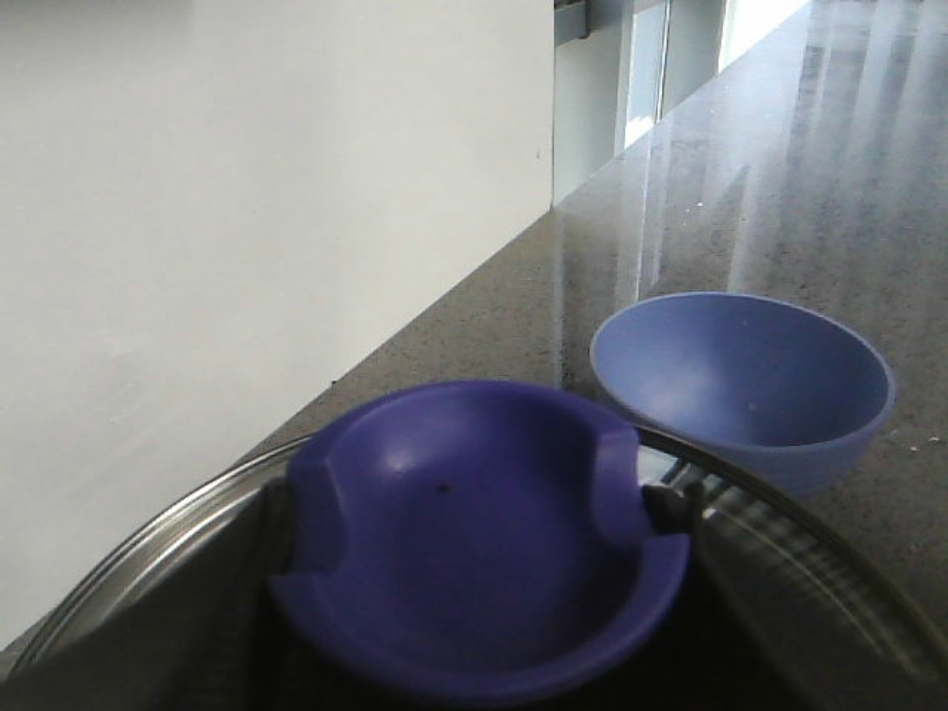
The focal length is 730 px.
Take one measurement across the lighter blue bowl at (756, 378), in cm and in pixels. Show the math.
Actual span ~ 14.6 cm
Edges: (614, 315), (873, 435)
Span in the image = sqrt((873 - 614)**2 + (435 - 315)**2) = 285 px
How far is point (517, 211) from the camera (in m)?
0.677
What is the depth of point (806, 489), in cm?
34.8
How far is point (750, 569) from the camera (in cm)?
8.7
